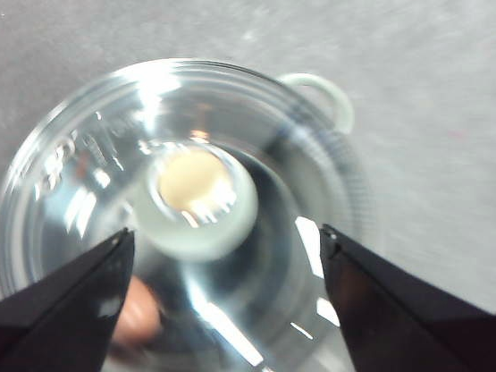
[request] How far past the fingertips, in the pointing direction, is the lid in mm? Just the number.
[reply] 173
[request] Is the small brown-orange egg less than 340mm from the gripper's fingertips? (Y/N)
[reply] Y.
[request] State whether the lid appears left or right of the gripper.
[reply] left
